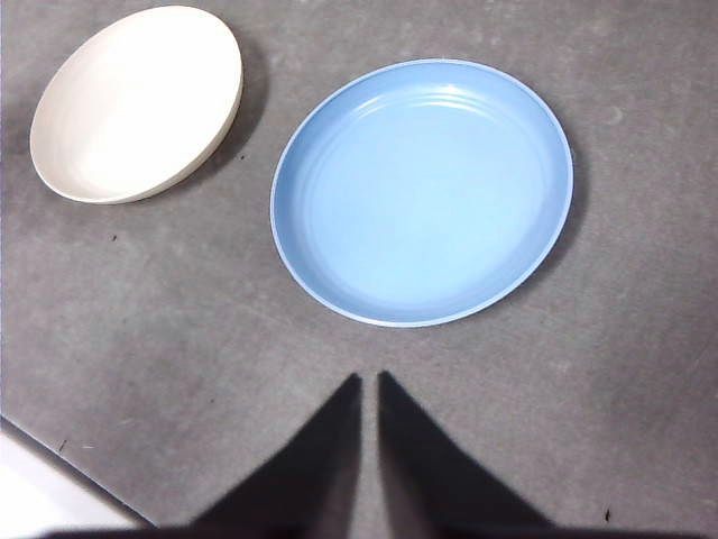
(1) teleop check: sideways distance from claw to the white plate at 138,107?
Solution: 20.2cm left.
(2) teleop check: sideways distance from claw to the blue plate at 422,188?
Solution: 3.8cm right.
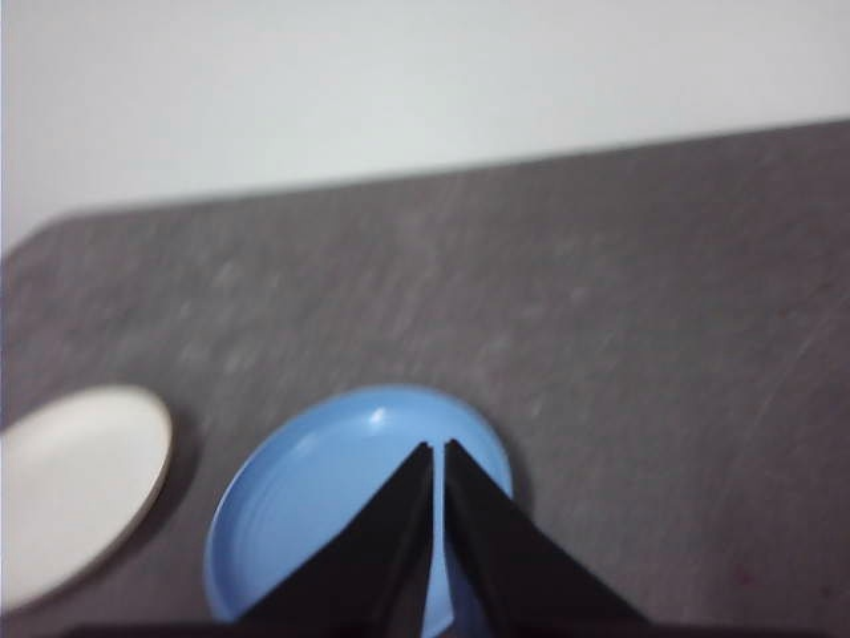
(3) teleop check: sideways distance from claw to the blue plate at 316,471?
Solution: 8.7cm left.
